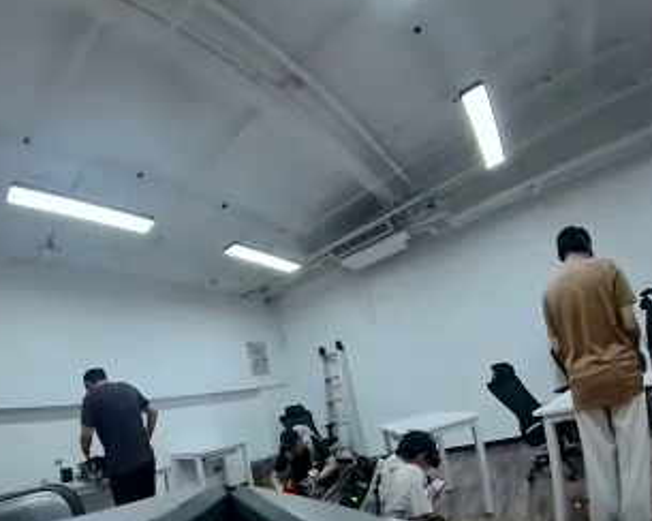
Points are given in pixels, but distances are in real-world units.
| direct distance pixel x=488, y=233–pixel x=146, y=109 | 3.65 meters. |
| pixel x=95, y=242 depth estimate | 2.83 meters. |
| pixel x=488, y=233 distance from lens | 3.82 meters. |
| closest between pixel x=146, y=109 and pixel x=471, y=436 | Pixel x=146, y=109. |
| pixel x=400, y=154 distance from lens | 3.70 meters. |
| straight-line distance pixel x=253, y=238 to pixel x=400, y=154 | 1.95 meters. |
| pixel x=7, y=327 or pixel x=253, y=238 nearer camera | Pixel x=7, y=327. |
